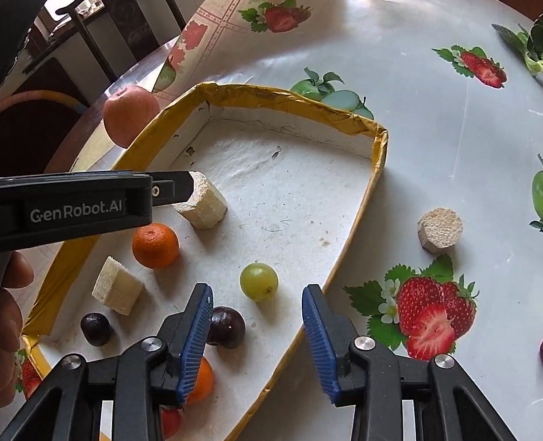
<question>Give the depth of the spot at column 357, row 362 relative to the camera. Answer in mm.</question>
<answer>Around 74 mm.</answer>
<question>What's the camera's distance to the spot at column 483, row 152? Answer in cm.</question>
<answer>Around 18.5 cm.</answer>
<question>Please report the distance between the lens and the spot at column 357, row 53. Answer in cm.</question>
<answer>Around 25.1 cm.</answer>
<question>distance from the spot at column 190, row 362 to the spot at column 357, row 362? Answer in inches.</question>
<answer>Around 2.0 in.</answer>
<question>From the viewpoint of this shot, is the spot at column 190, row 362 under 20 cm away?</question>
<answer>Yes.</answer>
